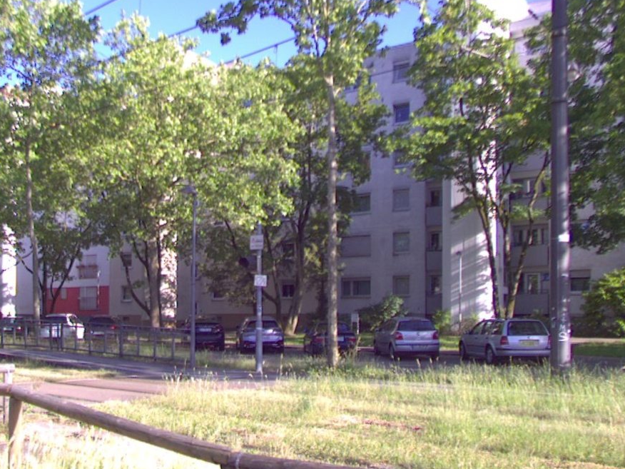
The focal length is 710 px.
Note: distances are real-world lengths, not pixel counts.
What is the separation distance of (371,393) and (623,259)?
33231 mm

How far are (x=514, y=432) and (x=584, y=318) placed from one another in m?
36.6

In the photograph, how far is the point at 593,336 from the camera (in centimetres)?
3764

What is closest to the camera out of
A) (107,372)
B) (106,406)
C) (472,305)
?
(106,406)

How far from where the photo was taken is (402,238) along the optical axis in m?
48.1

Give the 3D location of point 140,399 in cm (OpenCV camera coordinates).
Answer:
(-285, 266, 1144)

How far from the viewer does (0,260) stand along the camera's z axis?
167 ft

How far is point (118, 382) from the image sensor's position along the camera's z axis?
14792 millimetres

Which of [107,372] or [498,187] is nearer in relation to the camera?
[107,372]

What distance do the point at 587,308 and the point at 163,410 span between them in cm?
3232

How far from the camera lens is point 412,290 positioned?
4702 cm

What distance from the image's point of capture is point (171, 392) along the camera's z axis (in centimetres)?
1281

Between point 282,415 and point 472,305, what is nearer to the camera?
point 282,415

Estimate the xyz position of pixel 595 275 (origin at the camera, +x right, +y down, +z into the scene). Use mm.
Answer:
(15507, 2360, 42319)

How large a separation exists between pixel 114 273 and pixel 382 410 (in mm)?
52221

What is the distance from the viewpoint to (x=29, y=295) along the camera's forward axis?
62.4 meters

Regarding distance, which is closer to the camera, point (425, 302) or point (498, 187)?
point (498, 187)

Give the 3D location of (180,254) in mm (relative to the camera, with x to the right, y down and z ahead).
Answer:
(-8570, 1207, 45615)

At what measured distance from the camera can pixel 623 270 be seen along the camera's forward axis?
41721mm

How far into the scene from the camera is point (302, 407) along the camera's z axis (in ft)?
34.3

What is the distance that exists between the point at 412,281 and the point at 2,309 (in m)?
36.3

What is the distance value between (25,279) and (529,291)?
141ft

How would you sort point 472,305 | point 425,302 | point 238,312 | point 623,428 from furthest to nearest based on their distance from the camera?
point 238,312
point 425,302
point 472,305
point 623,428
